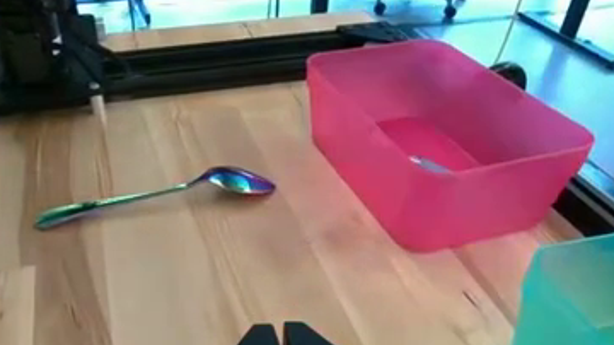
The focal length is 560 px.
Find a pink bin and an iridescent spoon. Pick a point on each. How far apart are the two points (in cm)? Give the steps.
Pink bin: at (411, 105), depth ~ 48.7 cm
Iridescent spoon: at (244, 183), depth ~ 40.3 cm
Gap across the image ~ 17.0 cm
Depth gap = 48.7 - 40.3 = 8.4 cm
Distance = sqrt(gap across the image**2 + depth gap**2) = sqrt(17.0**2 + 8.4**2) = 19.0 cm
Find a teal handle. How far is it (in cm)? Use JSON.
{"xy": [58, 216], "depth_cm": 39.1}
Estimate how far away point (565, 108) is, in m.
2.355
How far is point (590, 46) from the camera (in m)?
2.773
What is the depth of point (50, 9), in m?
0.482
